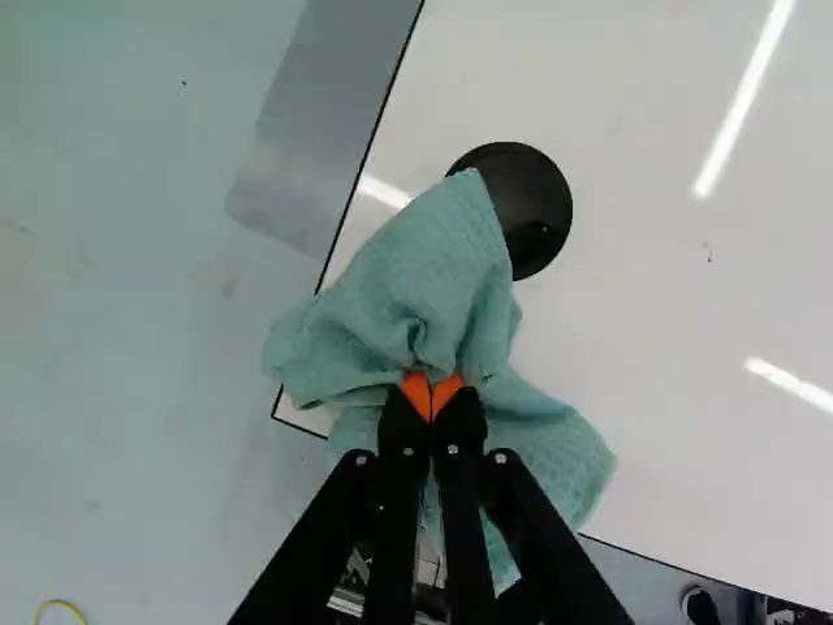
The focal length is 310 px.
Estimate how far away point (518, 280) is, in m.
0.210
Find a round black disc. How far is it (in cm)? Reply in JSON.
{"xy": [530, 195], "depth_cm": 20.3}
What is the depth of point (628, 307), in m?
0.212
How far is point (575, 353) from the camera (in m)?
0.215
